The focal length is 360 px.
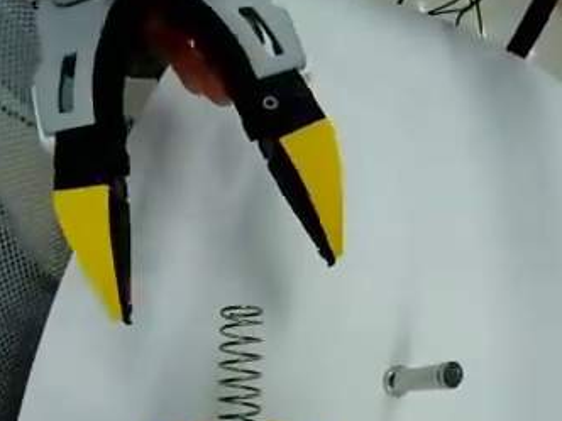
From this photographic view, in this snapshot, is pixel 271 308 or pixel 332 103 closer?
pixel 271 308

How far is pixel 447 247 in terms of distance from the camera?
0.706ft

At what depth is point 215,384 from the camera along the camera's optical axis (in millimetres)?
162

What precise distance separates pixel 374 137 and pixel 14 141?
0.793 feet

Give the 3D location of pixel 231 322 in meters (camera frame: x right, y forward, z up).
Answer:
(-0.025, 0.178, -0.058)

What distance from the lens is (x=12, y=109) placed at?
6.66 inches

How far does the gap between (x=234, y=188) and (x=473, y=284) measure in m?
0.164

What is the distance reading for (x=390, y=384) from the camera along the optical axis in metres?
0.168

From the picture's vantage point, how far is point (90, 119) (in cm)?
10.5

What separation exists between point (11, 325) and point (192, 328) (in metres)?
0.127

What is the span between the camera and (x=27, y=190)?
190 mm

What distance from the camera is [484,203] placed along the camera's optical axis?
0.779 feet

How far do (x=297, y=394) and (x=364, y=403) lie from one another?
37 millimetres

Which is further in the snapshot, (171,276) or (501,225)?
(501,225)

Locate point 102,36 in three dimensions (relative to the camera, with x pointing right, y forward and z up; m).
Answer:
(-0.061, 0.109, 0.068)

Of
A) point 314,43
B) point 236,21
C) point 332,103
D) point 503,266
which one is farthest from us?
point 314,43

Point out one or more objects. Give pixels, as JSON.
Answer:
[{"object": "spring", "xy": [241, 359]}]

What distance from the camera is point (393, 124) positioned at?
0.861 ft
